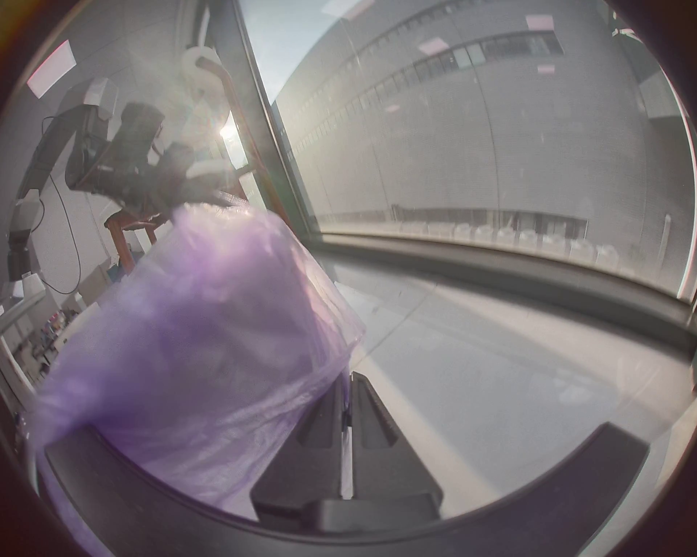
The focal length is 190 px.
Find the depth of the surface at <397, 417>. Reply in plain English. I'd estimate 20.7 cm.
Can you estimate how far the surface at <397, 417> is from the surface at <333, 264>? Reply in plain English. Best guess: 51.1 cm.
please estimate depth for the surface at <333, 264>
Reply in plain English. Close to 64.6 cm.
